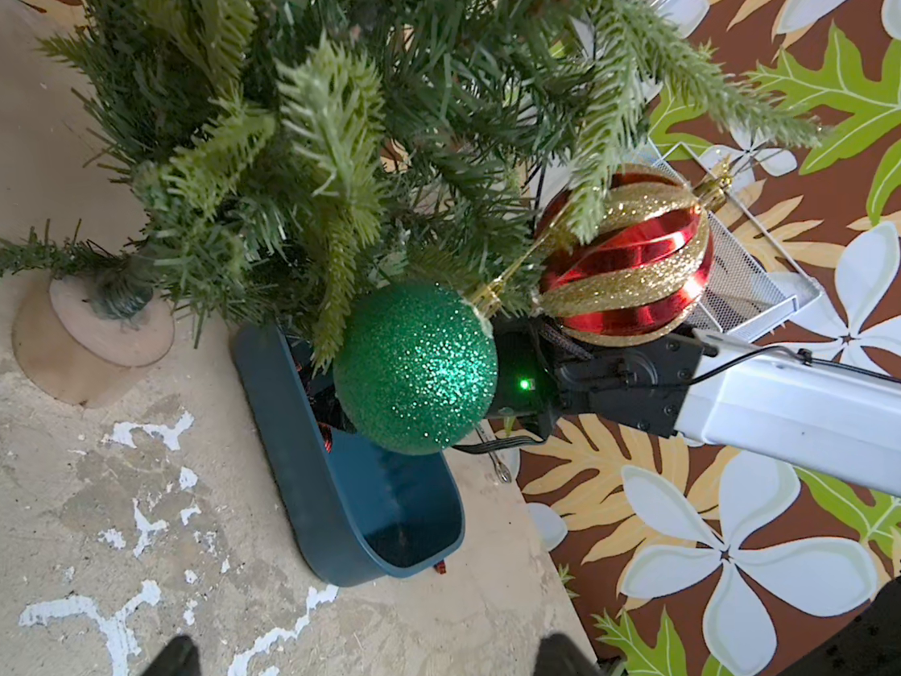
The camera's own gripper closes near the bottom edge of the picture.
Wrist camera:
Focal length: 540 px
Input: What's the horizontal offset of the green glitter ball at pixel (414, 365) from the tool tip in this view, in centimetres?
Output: right by 1.3 centimetres
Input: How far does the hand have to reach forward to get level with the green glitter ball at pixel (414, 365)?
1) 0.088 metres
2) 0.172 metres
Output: 1)
